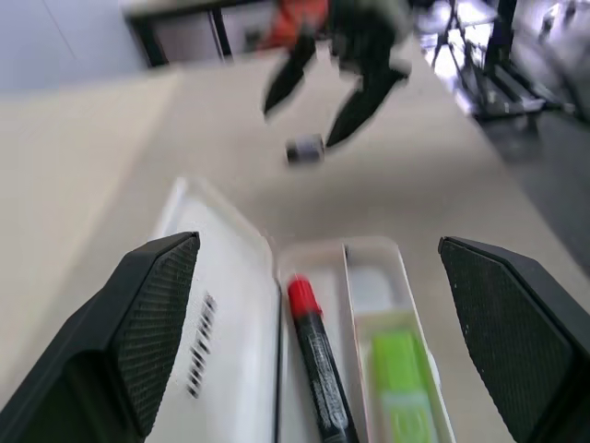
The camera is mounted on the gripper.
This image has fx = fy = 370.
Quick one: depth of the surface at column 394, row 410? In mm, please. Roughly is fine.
168 millimeters
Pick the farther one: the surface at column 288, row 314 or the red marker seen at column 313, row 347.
the surface at column 288, row 314
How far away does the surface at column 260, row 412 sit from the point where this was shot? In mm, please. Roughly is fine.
179 millimeters
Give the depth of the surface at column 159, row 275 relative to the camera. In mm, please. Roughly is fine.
74 millimeters
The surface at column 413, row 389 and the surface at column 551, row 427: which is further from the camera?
the surface at column 413, row 389
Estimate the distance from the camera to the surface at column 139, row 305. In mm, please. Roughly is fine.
65 millimeters
